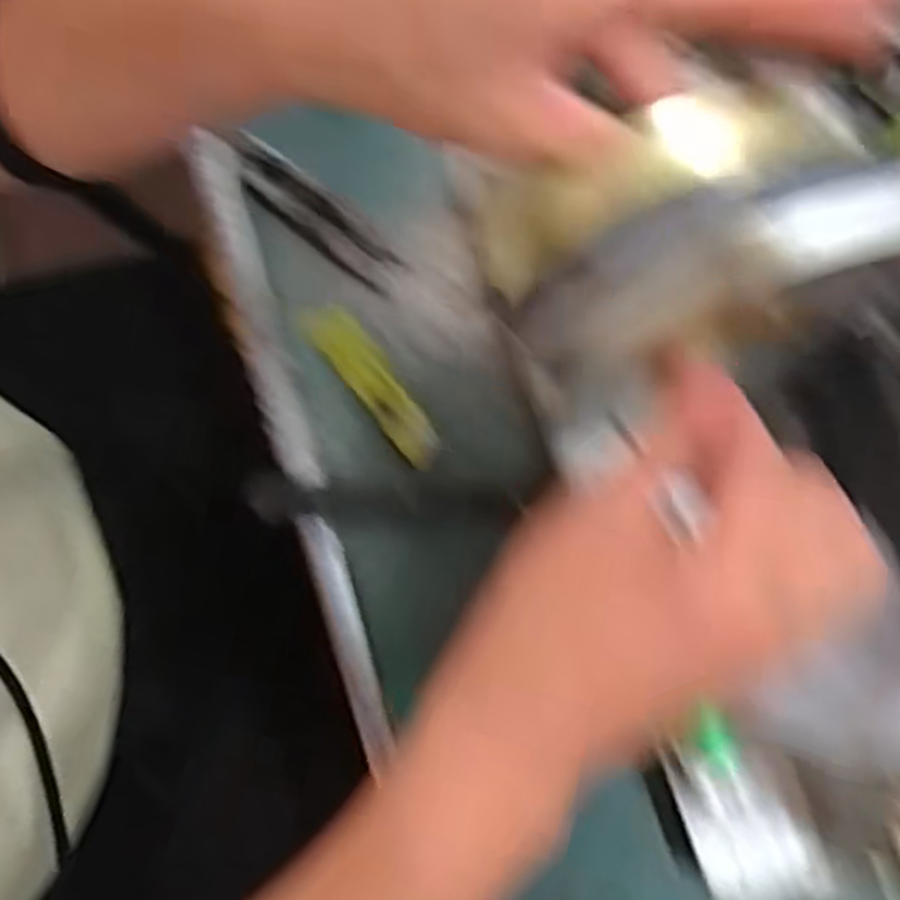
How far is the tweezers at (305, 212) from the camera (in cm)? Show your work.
Edge pixels: (227, 134), (393, 268)
True size parallel to the image plane ≈ 10.2 cm
Apparent size = √((393 − 227)² + (268 − 134)²) = 213 px
Focal length ≈ 950 px
Depth = focal length × true size / apparent size = 950 × 10.2 / 213 = 45.5 cm
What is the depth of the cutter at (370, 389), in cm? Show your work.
Edge pixels: (316, 310), (434, 458)
True size parallel to the image plane ≈ 8.8 cm
Apparent size = √((434 − 316)² + (458 − 310)²) = 189 px
Depth = focal length × true size / apparent size = 950 × 8.8 / 189 = 44.2 cm
